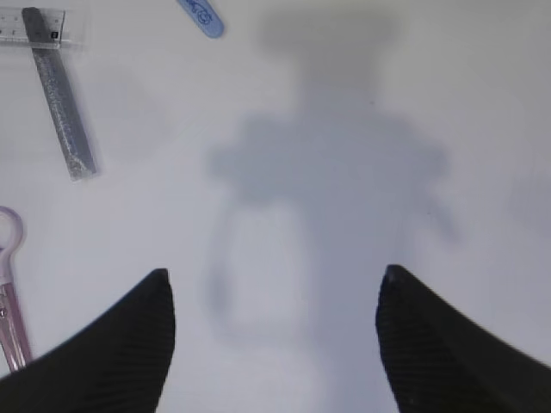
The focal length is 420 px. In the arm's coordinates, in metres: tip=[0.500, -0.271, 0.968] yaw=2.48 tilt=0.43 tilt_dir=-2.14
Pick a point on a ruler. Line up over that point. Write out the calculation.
Ruler: at (12, 25)
Where the gripper would land: (279, 228)
Offset right in the image ≈ -0.195 m
Offset up in the image ≈ 0.149 m
Image right, in the arm's axes = (cos(yaw), sin(yaw)) = (cos(2.48), sin(2.48)) = (-0.789, 0.614)
Image up, in the arm's axes = (-sin(yaw), cos(yaw)) = (-0.614, -0.789)
Move = offset right × image right + offset up × image up = -0.195 × (-0.789, 0.614) + 0.149 × (-0.614, -0.789) = (0.062, -0.237) m
Target = tip + move = (0.500, -0.271) + (0.062, -0.237) = (0.562, -0.508) m
Distance to move = √(0.062² + (-0.237)²) = 0.245 m
Lined up before moving (within 0.02 m)? 0.245 ≥ 0.02, so no
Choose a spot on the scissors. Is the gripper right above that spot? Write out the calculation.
Scissors: at (14, 342)
Where the gripper would land: (279, 228)
Offset right in the image ≈ -0.187 m
Offset up in the image ≈ -0.079 m
Image right, in the arm's axes = (cos(yaw), sin(yaw)) = (cos(2.48), sin(2.48)) = (-0.789, 0.614)
Image up, in the arm's axes = (-sin(yaw), cos(yaw)) = (-0.614, -0.789)
Move = offset right × image right + offset up × image up = -0.187 × (-0.789, 0.614) + (-0.079) × (-0.614, -0.789) = (0.196, -0.052) m
Target = tip + move = (0.500, -0.271) + (0.196, -0.052) = (0.696, -0.323) m
Distance to move = √(0.196² + (-0.052)²) = 0.203 m
Lined up (within 0.02 m)? 0.203 ≥ 0.02, so no
